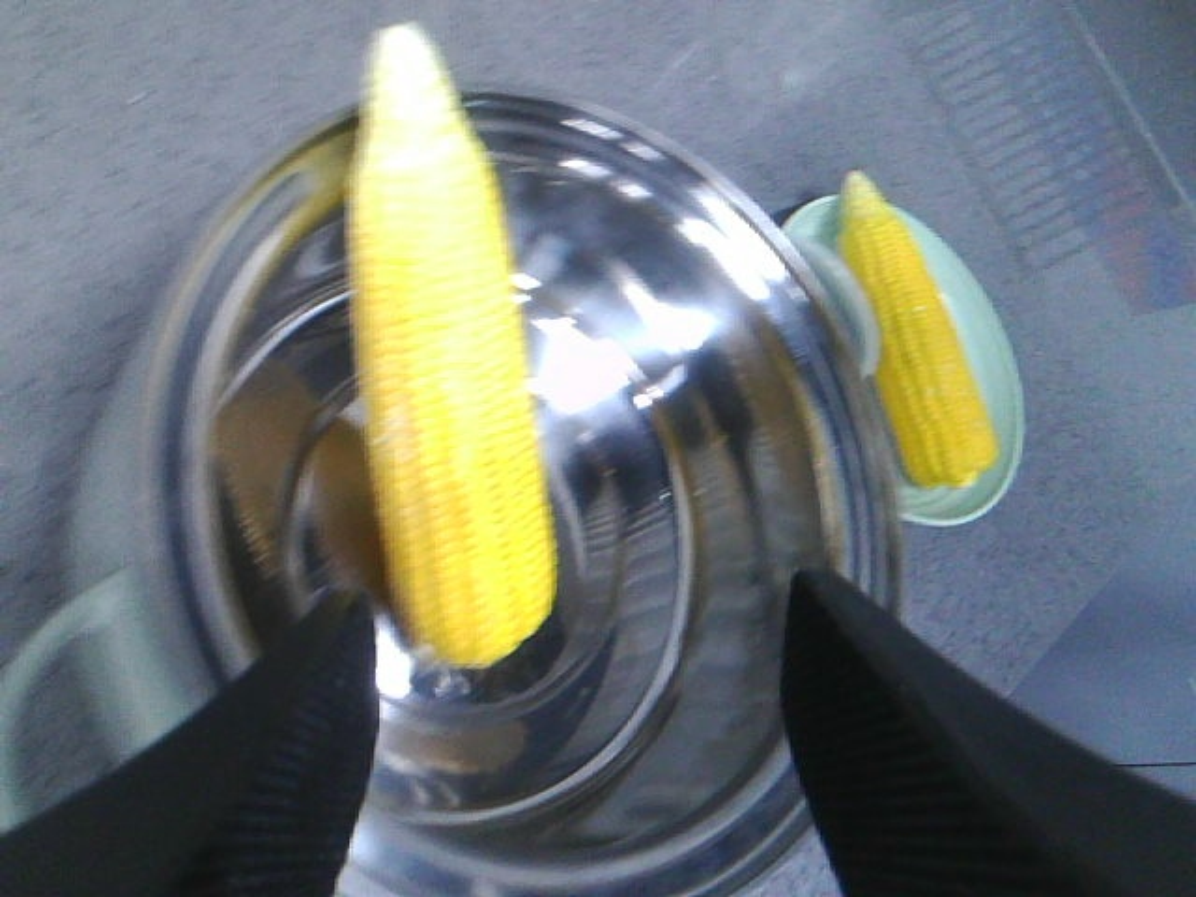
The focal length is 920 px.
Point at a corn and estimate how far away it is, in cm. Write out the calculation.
Position in the image: (940, 421)
Edge pixels: (857, 173), (961, 487)
Size in pixels = √((961 - 857)² + (487 - 173)²) = 331 px
True size ≈ 18.8 cm
Distance = focal length · true size / size in pixels = 920 · 18.8 / 331 = 52.3 cm
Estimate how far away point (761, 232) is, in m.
0.331
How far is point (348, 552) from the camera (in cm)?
32.1
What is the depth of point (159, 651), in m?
0.193
